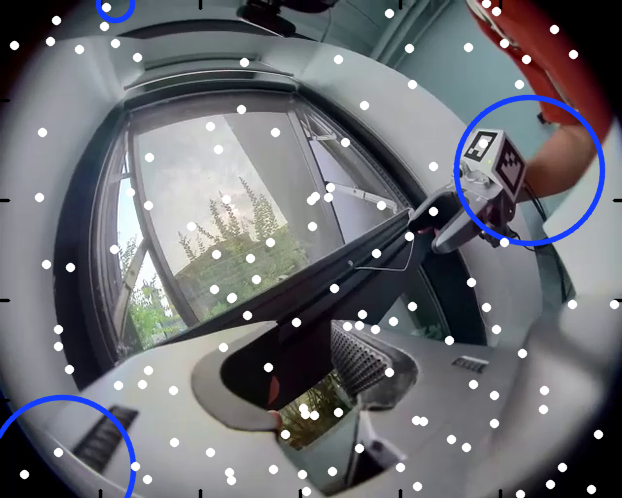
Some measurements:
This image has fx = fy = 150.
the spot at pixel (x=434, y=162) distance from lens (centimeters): 31
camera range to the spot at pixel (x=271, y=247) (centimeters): 53
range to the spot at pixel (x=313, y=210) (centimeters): 64
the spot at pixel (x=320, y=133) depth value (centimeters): 52
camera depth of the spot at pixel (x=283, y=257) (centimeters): 56
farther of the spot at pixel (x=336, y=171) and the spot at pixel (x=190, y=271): spot at pixel (x=336, y=171)
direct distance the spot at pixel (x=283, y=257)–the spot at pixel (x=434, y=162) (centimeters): 60
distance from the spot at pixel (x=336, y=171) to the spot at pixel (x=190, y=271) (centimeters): 65
